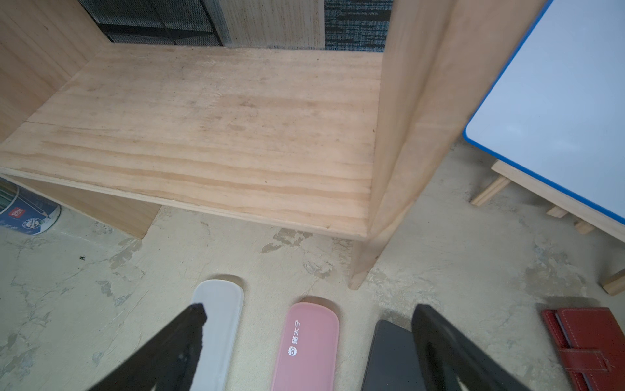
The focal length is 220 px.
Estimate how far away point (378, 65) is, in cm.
23.6
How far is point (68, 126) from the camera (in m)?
0.234
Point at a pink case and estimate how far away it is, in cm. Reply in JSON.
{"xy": [309, 340], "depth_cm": 30.7}
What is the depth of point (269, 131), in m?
0.205
